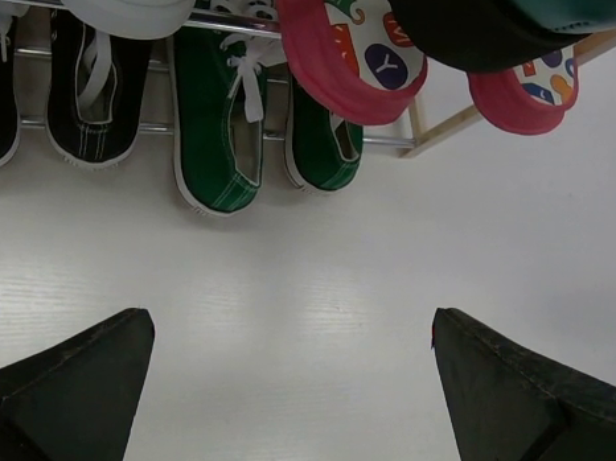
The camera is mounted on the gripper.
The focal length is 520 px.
### Using depth, how far is the point at 202,300 from the point at 120,300? I need it in meters. Digits only.
0.067

### Which is closer: the point at 253,192, the point at 278,161?
point at 253,192

### For this image, determine the depth of the point at 33,254. I need it in meters. Digits only.
0.398

### Check if the point at 202,300 is closer to camera than the point at 596,242.
Yes.

### So how far away from us is the point at 120,300 in this picture? I need it in meters. Digits only.
0.417

### Tell me the distance between the point at 278,161 and the point at 33,254. I need it in meters. Digits only.
0.228

### how about the point at 172,394, is it farther than 0.9 m from the camera
No.

